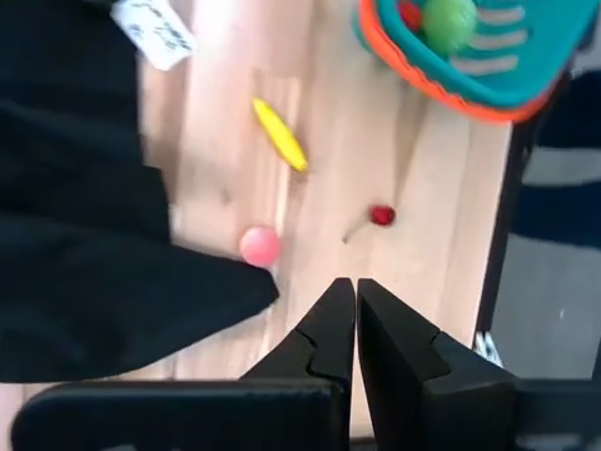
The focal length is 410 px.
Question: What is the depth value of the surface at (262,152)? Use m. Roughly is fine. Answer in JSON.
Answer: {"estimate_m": 0.34}

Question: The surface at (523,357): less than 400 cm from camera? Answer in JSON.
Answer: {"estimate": true}

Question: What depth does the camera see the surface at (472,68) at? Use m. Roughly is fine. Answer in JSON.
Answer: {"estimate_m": 0.36}

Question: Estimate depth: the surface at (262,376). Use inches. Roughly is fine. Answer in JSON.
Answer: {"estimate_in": 2}

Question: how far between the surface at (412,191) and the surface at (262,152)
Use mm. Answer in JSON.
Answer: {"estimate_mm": 149}

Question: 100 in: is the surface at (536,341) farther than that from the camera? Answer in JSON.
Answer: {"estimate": false}

